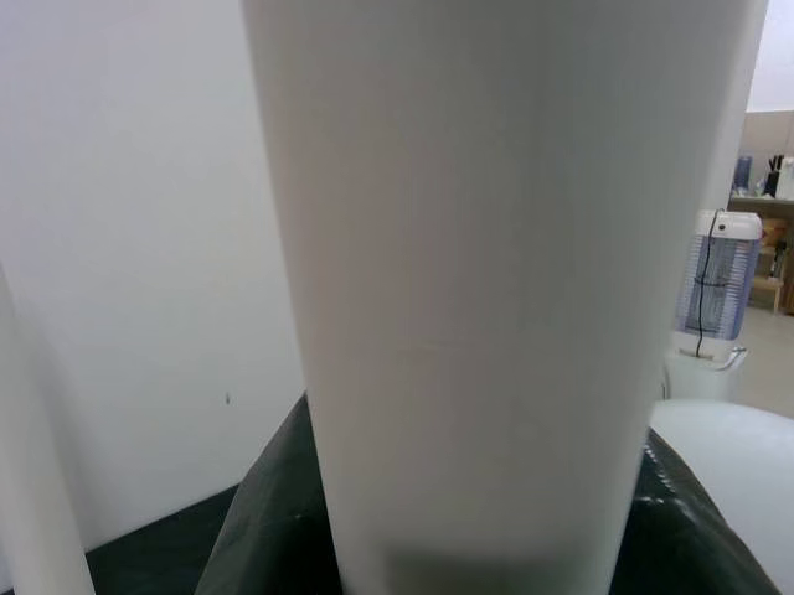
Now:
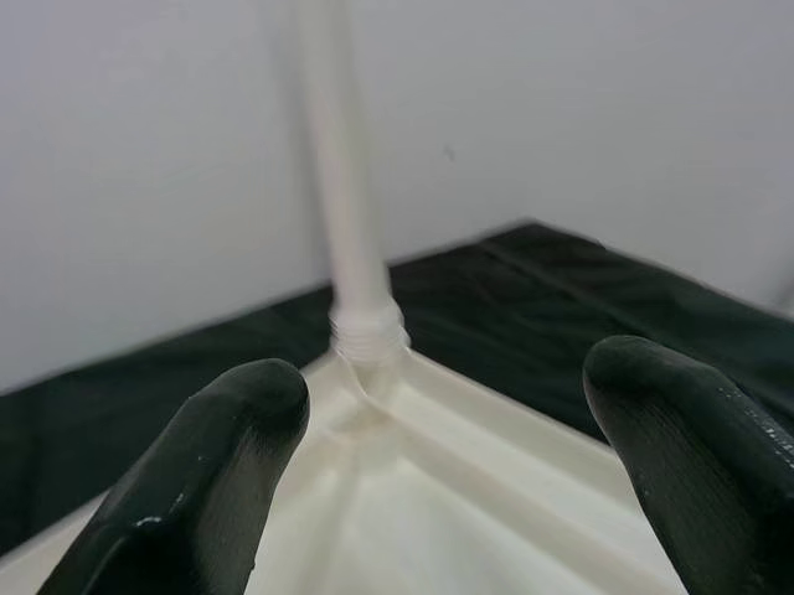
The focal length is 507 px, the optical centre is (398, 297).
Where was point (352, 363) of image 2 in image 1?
out of view
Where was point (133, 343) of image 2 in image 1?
out of view
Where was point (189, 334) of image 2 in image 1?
out of view
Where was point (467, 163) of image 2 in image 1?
[233, 401]
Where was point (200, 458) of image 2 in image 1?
on the gripper
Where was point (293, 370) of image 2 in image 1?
on the gripper
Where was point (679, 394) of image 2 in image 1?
on the gripper
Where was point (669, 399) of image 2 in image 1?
on the gripper
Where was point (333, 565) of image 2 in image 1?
out of view
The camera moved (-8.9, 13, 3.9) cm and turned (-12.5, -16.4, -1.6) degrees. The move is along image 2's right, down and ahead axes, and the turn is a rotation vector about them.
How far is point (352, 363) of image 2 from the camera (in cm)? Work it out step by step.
Match in image 1: out of view, so can't triangulate
Depth by eye ≈ 34.4 cm
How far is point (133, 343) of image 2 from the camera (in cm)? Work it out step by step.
Match in image 1: out of view, so can't triangulate
Depth by eye ≈ 44.4 cm
